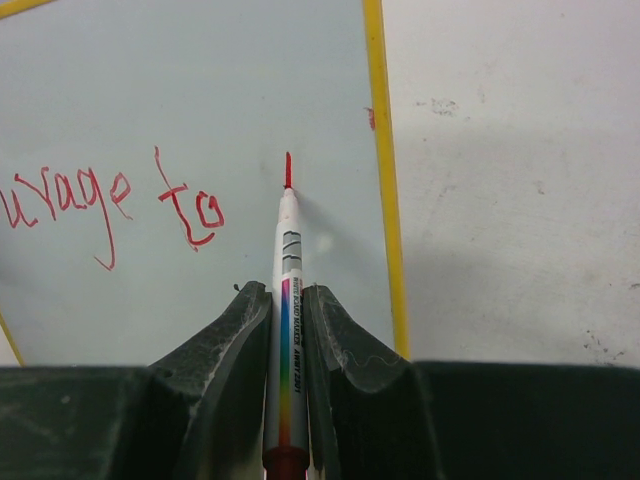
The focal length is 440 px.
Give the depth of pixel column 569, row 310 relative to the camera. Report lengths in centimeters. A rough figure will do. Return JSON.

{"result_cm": 28}

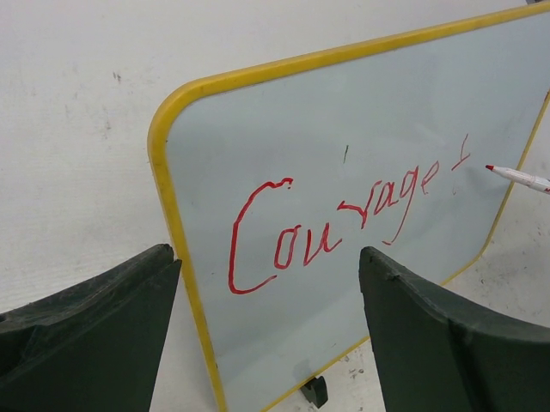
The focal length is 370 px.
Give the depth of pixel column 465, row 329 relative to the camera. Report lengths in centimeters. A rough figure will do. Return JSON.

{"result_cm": 7}

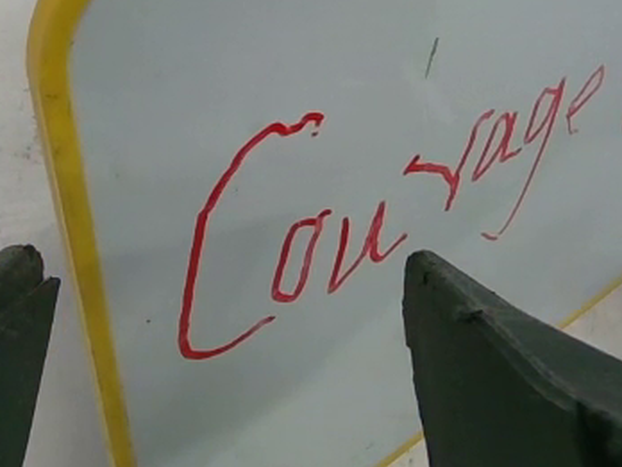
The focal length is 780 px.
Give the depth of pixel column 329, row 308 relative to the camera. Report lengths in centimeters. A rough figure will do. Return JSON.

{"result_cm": 24}

